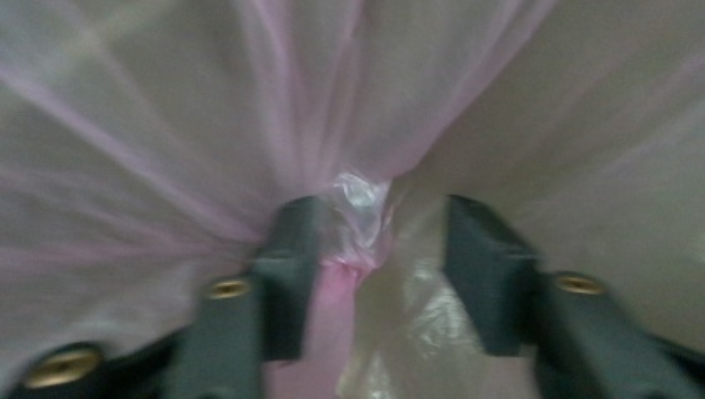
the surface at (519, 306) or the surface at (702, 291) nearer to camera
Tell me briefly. The surface at (519, 306) is closer.
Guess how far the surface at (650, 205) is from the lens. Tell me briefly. Roughly 0.161 m.
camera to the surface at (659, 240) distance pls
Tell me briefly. It's about 0.161 m away.
